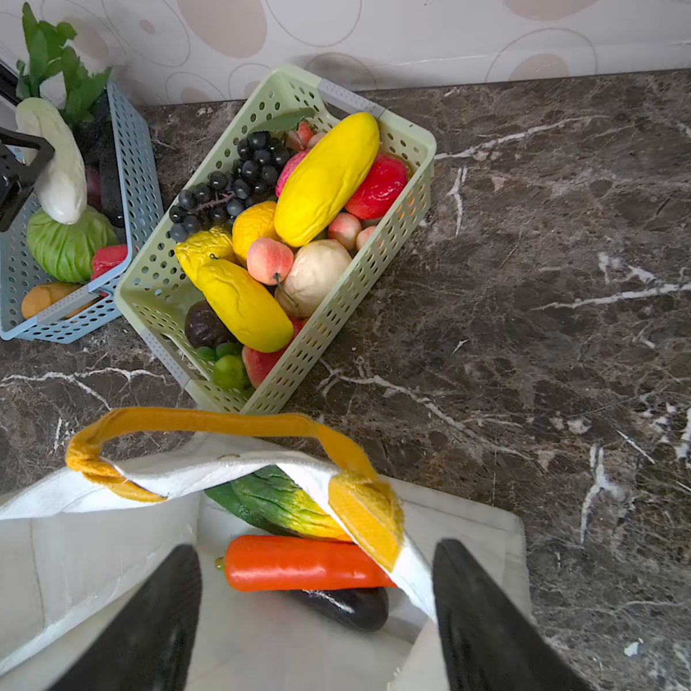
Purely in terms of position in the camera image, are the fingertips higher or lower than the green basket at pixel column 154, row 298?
The fingertips are lower in the camera image.
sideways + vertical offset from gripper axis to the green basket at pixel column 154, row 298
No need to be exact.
Move 18 cm to the left and 7 cm down.
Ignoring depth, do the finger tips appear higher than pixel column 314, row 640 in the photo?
Yes.
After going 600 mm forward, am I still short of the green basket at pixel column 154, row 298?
No
